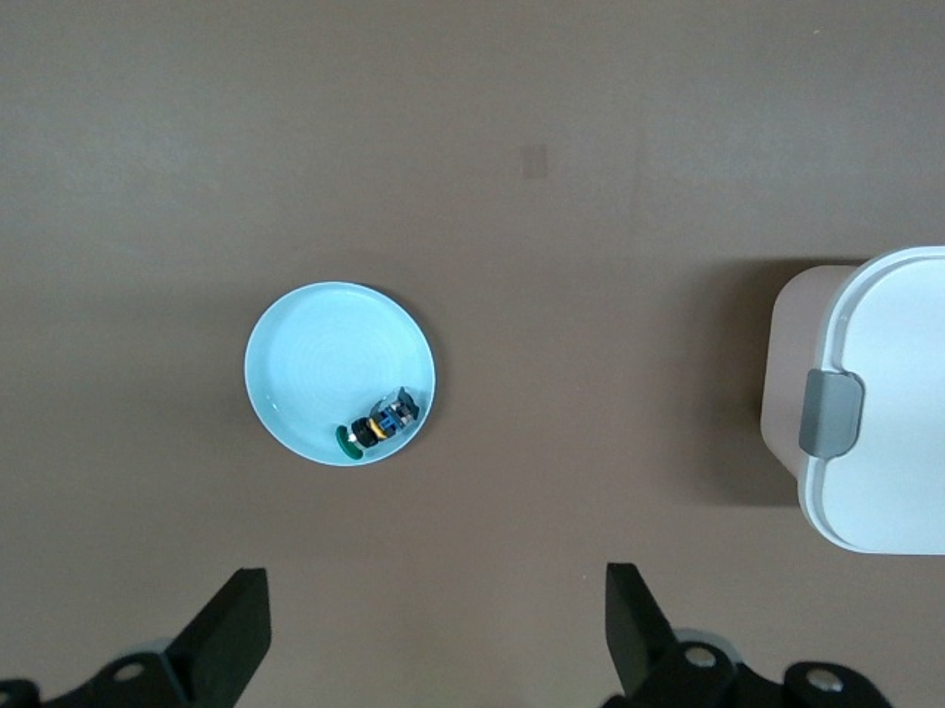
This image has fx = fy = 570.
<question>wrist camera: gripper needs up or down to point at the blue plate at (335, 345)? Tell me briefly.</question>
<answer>Direction: up.</answer>
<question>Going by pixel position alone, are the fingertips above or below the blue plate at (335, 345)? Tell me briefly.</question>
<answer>In the photo, the fingertips are below the blue plate at (335, 345).</answer>
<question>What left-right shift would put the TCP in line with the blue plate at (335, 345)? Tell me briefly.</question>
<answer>Estimate: 0.129 metres to the left.</answer>
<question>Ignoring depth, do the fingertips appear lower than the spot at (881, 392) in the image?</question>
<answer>Yes.</answer>
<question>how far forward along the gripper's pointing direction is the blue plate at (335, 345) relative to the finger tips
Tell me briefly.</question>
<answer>About 0.402 metres, forward only.</answer>
